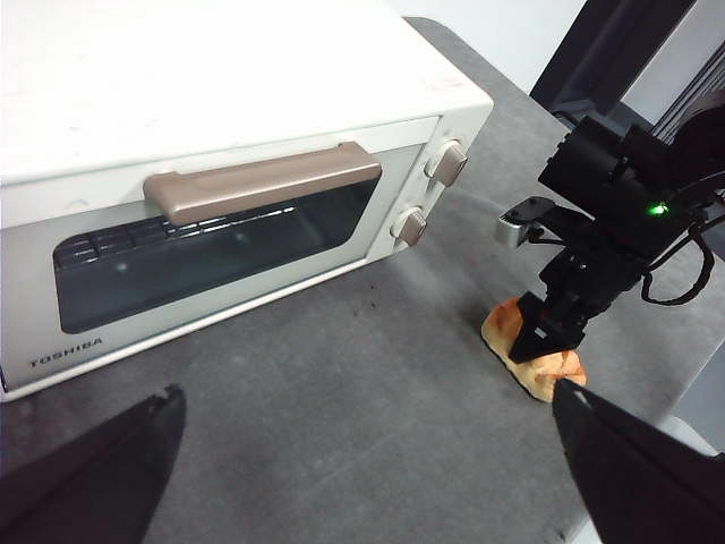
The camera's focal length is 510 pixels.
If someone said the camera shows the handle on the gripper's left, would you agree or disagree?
agree
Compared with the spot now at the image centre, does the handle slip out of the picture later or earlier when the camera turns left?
later
